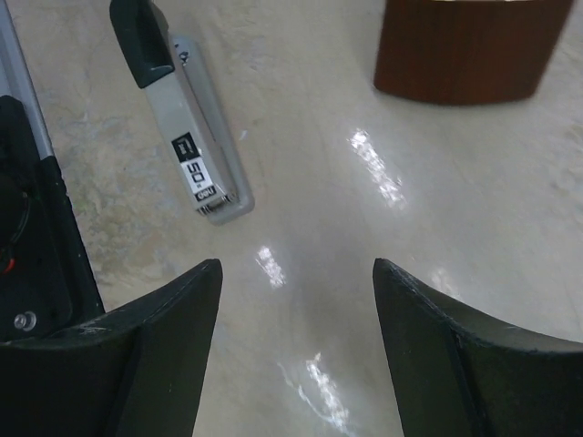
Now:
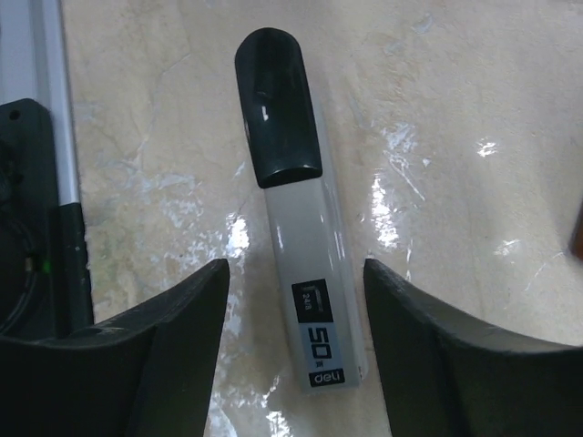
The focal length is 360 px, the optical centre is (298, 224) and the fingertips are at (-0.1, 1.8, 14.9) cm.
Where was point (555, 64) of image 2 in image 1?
out of view
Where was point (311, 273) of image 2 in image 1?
[181, 130]
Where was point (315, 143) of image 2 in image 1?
[164, 50]
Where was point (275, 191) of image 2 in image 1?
[149, 88]
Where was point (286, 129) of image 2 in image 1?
[145, 45]
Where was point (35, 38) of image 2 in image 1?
[2, 57]
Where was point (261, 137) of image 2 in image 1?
[132, 55]
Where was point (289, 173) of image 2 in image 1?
[153, 74]
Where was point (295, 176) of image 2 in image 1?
[157, 75]
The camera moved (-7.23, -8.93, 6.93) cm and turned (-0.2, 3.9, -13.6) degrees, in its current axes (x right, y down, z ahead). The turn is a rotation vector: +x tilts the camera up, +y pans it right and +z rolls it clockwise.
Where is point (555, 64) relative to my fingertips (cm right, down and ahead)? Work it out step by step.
In image 1: out of view, so can't triangulate
Estimated depth ~ 18.6 cm
Right of the camera ~ 13.5 cm
Down from the camera ~ -8.4 cm
From the fingertips = (right, down, depth) - fingertips = (13.5, -8.4, 18.6) - (-0.1, 1.8, 14.9) = (13.6, -10.2, 3.7) cm
Between the fingers? no
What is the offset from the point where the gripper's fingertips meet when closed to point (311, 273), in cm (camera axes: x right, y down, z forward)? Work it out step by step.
In image 1: (181, 130)
Lens distortion: small
Without the rotation = (181, 130) rotated by (0.2, -3.9, 13.6) degrees = (180, 98)
Disparity in y = 98 - 273 = -175 px
Pixels from centre = 98 - 224 = -126 px
Depth = (focal length * move down - pixels from centre * move ahead) / disparity = (360 * (-8.93) - (-126) * 6.93) / (-175) = (-3214.8 - (-873.18)) / (-175) = -2341.62 / (-175) = 13.4 cm
Right of the camera = (x - centre x) * depth / focal length = (311 - 298) * 13.4 / 360 = 0.5 cm
Down from the camera = (y - centre y) * depth / focal length = (273 - 224) * 13.4 / 360 = 1.8 cm
From the fingertips = (right, down, depth) - fingertips = (0.5, 1.8, 13.4) - (-0.1, 1.8, 14.9) = (0.6, 0.0, -1.5) cm
Between the fingers? maybe
